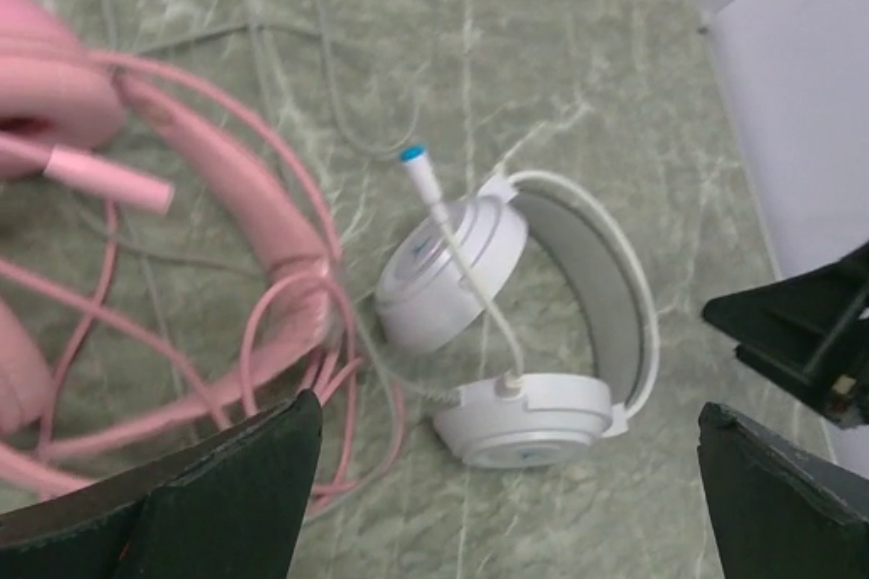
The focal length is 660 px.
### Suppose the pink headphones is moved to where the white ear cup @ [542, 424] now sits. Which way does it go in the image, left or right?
Right

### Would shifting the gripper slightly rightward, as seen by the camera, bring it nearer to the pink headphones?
No

